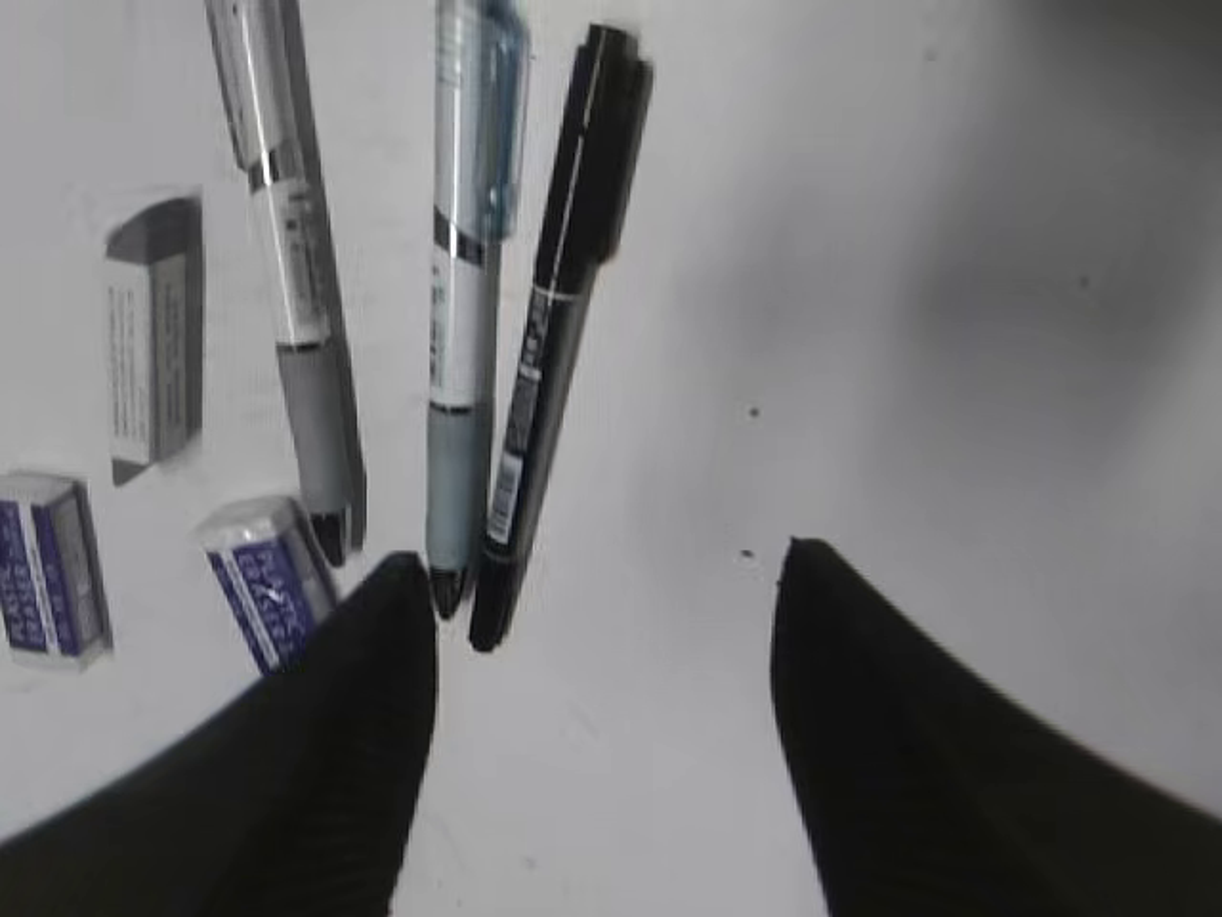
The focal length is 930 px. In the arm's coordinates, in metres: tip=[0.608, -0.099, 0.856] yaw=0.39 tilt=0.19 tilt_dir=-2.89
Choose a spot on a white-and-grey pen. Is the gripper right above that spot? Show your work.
White-and-grey pen: at (296, 268)
Where the gripper would land: (672, 393)
Offset right in the image ≈ -0.076 m
Offset up in the image ≈ 0.026 m
Image right, in the arm's axes = (cos(yaw), sin(yaw)) = (cos(0.39), sin(0.39)) = (0.925, 0.380)
Image up, in the arm's axes = (-sin(yaw), cos(yaw)) = (-0.380, 0.925)
Move = offset right * image right + offset up * image up = -0.076 * (0.925, 0.380) + 0.026 * (-0.380, 0.925) = (-0.080, -0.005) m
Target = tip + move = (0.608, -0.099) + (-0.080, -0.005) = (0.528, -0.104) m
Length of the move = sqrt((-0.080)^2 + (-0.005)^2) = 0.080 m
Lined up (within 0.02 m)? 0.080 >= 0.02, so no
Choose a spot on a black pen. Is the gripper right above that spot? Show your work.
Black pen: at (564, 308)
Where the gripper would land: (672, 393)
Offset right in the image ≈ -0.021 m
Offset up in the image ≈ 0.020 m
Image right, in the arm's axes = (cos(yaw), sin(yaw)) = (cos(0.39), sin(0.39)) = (0.925, 0.380)
Image up, in the arm's axes = (-sin(yaw), cos(yaw)) = (-0.380, 0.925)
Move = offset right * image right + offset up * image up = -0.021 * (0.925, 0.380) + 0.020 * (-0.380, 0.925) = (-0.027, 0.011) m
Target = tip + move = (0.608, -0.099) + (-0.027, 0.011) = (0.581, -0.088) m
Length of the move = sqrt((-0.027)^2 + 0.011^2) = 0.029 m
Lined up (within 0.02 m)? 0.029 >= 0.02, so no
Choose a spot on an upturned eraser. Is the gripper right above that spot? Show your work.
Upturned eraser: at (159, 335)
Where the gripper would land: (672, 393)
Offset right in the image ≈ -0.104 m
Offset up in the image ≈ 0.012 m
Image right, in the arm's axes = (cos(yaw), sin(yaw)) = (cos(0.39), sin(0.39)) = (0.925, 0.380)
Image up, in the arm's axes = (-sin(yaw), cos(yaw)) = (-0.380, 0.925)
Move = offset right * image right + offset up * image up = -0.104 * (0.925, 0.380) + 0.012 * (-0.380, 0.925) = (-0.101, -0.028) m
Target = tip + move = (0.608, -0.099) + (-0.101, -0.028) = (0.507, -0.127) m
Length of the move = sqrt((-0.101)^2 + (-0.028)^2) = 0.105 m
Lined up (within 0.02 m)? 0.105 >= 0.02, so no
